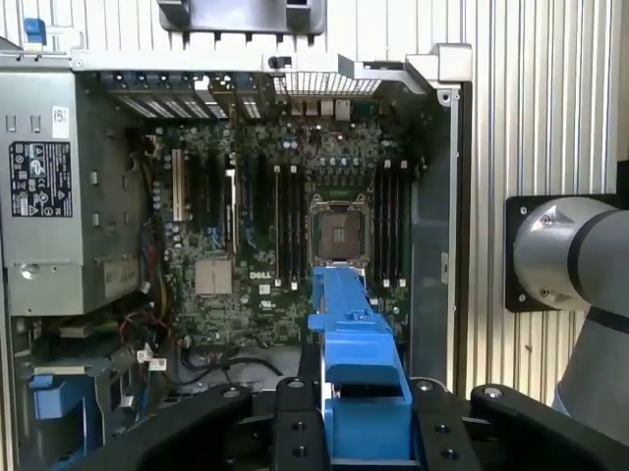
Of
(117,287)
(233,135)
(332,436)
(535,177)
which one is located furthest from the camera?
(535,177)

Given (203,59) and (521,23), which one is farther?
(521,23)

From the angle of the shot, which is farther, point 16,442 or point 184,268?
point 184,268

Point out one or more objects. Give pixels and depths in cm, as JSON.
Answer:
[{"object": "empty socket", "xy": [340, 230], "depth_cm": 49.5}, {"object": "bracket", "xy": [359, 373], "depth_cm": 10.4}, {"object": "grey joint", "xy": [570, 255], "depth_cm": 44.4}]

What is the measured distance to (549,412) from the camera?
99mm

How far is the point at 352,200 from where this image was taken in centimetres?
49.4

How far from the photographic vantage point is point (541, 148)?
1.729 feet

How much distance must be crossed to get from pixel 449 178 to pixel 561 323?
352mm

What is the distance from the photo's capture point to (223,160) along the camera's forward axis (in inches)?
19.02

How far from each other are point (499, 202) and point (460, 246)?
0.22m

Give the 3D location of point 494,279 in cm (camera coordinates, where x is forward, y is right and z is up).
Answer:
(54.3, 25.3, -5.3)

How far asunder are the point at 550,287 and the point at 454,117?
280 mm

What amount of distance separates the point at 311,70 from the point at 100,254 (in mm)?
259

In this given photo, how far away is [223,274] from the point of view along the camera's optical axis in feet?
1.60

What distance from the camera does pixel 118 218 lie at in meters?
0.41

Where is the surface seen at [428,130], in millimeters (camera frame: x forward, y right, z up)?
(422, 124, 121)

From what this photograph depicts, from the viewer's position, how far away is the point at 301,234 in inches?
19.37

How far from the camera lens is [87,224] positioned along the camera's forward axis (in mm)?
347
